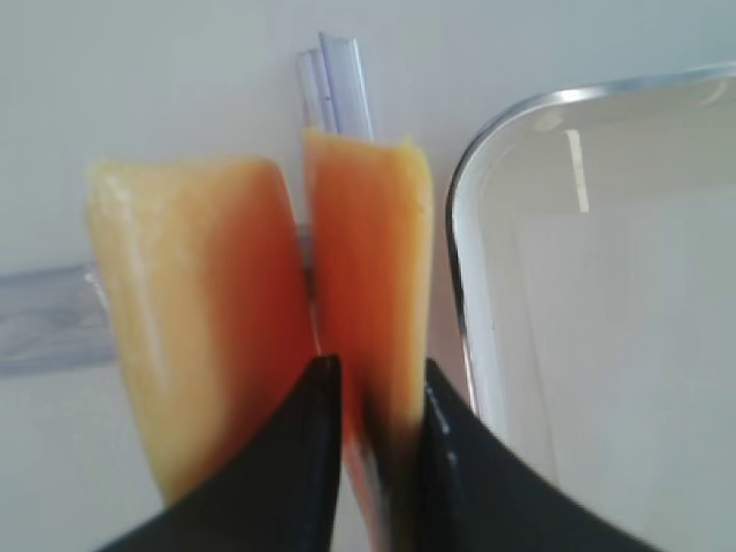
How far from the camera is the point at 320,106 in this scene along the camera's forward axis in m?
0.162

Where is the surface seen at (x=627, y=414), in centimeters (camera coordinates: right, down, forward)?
(8.1, 5.1, 17.8)

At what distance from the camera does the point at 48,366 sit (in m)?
0.195

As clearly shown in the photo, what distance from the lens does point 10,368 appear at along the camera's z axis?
0.197 m

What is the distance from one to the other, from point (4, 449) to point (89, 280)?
78 mm

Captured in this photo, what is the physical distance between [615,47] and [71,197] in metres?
0.166

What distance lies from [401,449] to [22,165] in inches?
6.03

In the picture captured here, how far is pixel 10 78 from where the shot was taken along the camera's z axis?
0.564ft

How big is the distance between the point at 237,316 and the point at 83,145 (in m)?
0.106

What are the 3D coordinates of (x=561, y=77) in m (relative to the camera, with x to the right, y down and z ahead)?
(0.053, -0.047, 0.155)

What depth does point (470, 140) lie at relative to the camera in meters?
0.162

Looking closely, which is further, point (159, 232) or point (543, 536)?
point (159, 232)

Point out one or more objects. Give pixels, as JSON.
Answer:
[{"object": "cheese", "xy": [368, 276]}]

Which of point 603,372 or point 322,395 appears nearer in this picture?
point 322,395

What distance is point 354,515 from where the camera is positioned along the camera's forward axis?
0.644 feet

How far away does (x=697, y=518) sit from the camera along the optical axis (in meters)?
0.184

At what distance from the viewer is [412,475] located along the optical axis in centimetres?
10.3

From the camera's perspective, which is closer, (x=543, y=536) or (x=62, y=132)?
(x=543, y=536)
